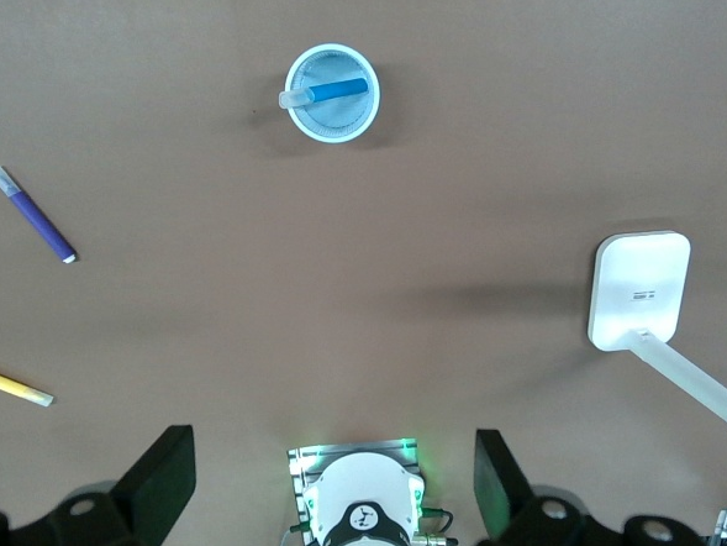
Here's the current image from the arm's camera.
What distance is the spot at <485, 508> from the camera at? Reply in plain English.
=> From where the picture was taken, the spot at <485, 508> is about 134 mm away.
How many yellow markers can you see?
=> One
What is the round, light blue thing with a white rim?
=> It looks like a cup or small container
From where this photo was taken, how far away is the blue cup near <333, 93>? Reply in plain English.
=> The blue cup near <333, 93> has a depth from the camera of 488 mm.
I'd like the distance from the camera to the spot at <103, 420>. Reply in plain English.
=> From the viewpoint of this photo, the spot at <103, 420> is 698 mm away.
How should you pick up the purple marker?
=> Grip it across the middle of its barrel
